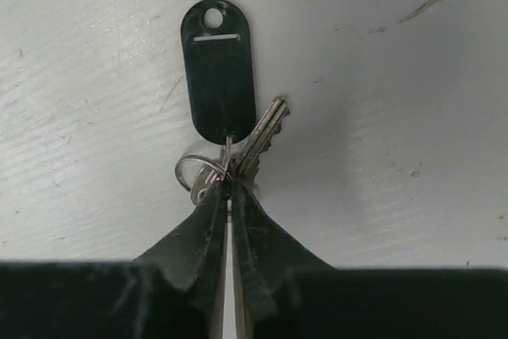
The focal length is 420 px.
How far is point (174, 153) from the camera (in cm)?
15.4
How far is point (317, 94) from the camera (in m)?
0.14
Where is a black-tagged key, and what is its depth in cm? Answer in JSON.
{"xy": [215, 23], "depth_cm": 13.3}
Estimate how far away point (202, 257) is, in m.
0.08
